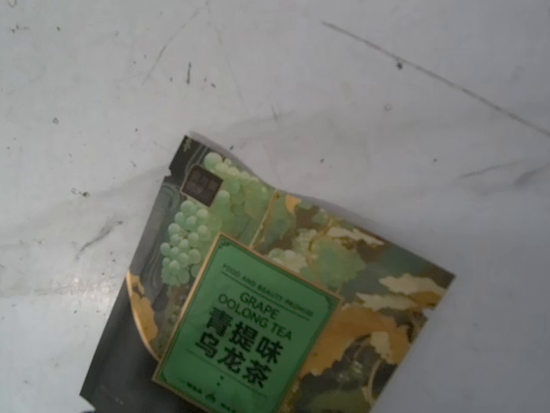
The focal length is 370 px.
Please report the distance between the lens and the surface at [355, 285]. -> About 98 millimetres
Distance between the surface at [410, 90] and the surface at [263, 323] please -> About 67 millimetres
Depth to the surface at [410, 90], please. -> About 102 millimetres
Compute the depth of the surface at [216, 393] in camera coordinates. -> About 101 millimetres
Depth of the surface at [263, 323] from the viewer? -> About 99 millimetres
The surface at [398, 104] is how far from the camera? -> About 103 millimetres
